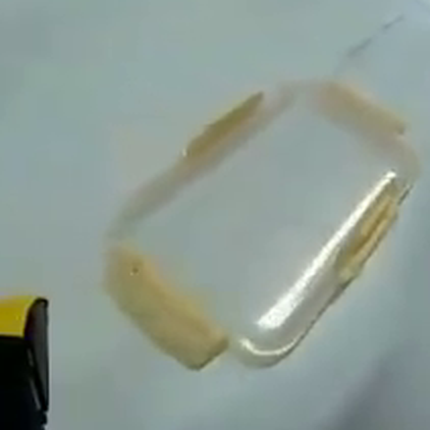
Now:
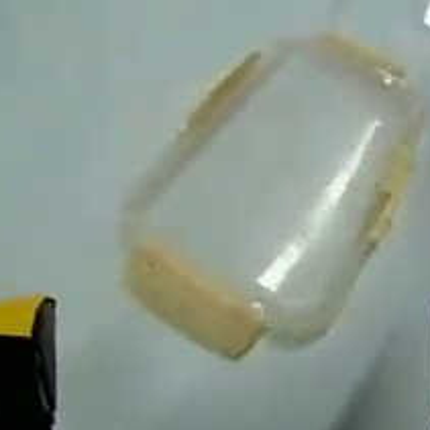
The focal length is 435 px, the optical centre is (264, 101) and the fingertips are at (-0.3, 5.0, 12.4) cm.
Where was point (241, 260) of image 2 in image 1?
[220, 281]
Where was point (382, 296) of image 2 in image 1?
[346, 332]
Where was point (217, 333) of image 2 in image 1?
[182, 342]
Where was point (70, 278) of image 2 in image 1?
[58, 278]
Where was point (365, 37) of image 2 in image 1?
[371, 91]
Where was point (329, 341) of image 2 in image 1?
[290, 365]
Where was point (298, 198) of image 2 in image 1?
[284, 234]
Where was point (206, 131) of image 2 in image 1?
[205, 161]
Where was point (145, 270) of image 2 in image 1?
[129, 275]
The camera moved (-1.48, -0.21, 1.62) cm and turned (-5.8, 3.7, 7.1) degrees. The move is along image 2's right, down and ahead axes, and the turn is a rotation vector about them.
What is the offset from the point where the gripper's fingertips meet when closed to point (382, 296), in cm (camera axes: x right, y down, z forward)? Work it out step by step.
Match in image 1: (346, 332)
Lens distortion: large, but it has little effect on this depth
Without the rotation = (346, 332) rotated by (5.8, -3.7, -7.1) degrees = (338, 267)
Disparity in x = 338 - 382 = -44 px
Pixels from centre = 338 - 264 = 74 px
Depth = (focal length * move right - pixels from centre * move ahead) / disparity = (435 * (-1.48) - 74 * 1.62) / (-44) = (-643.8 - 119.88) / (-44) = -763.68 / (-44) = 17.4 cm
Right of the camera ~ 5.2 cm
Down from the camera ~ 8.7 cm
Offset = (right, down, depth) - fingertips = (5.2, 8.7, 17.4) - (-0.3, 5.0, 12.4) = (5.5, 3.7, 5.0) cm
Between the fingers? no
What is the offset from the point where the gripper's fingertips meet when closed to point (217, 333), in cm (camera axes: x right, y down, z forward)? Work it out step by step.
Match in image 1: (182, 342)
Lens distortion: too large to triangulate
Depth ~ 15.8 cm
Right of the camera ~ -1.9 cm
Down from the camera ~ 9.4 cm
Offset = (right, down, depth) - fingertips = (-1.9, 9.4, 15.8) - (-0.3, 5.0, 12.4) = (-1.6, 4.4, 3.4) cm
Between the fingers? no
